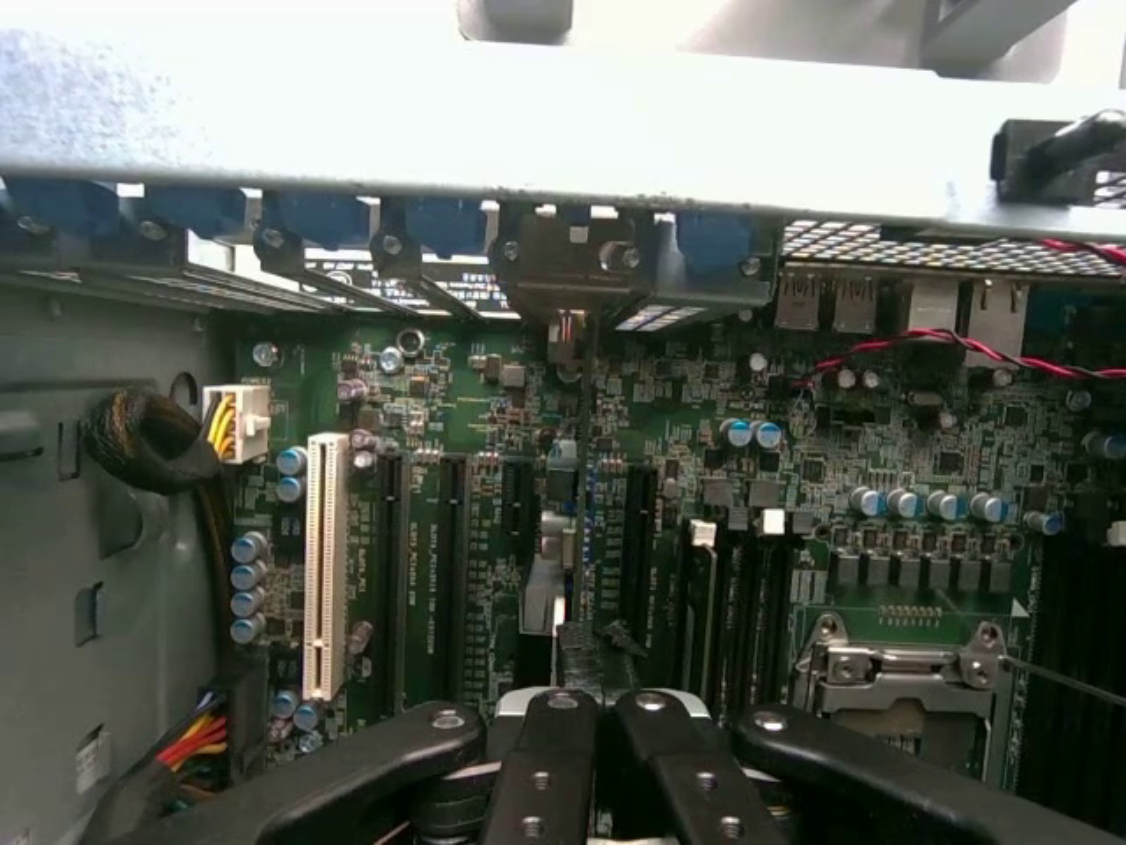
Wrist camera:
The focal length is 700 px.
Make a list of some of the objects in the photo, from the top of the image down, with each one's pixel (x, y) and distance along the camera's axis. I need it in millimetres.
white power connector: [252, 411], 215 mm
black cable bundle: [141, 437], 171 mm
green computer motherboard: [723, 502], 229 mm

